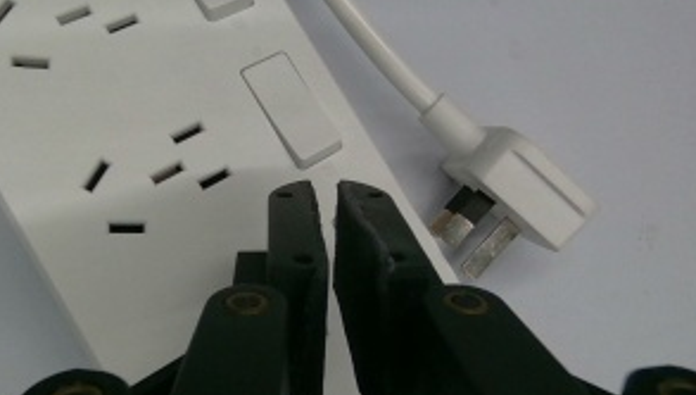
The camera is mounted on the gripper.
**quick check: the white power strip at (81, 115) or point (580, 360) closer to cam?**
white power strip at (81, 115)

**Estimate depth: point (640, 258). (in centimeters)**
19.5

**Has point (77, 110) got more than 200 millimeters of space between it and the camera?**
no

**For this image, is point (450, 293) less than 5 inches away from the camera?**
yes

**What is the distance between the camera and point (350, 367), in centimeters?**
12.0

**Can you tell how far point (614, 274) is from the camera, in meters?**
0.189

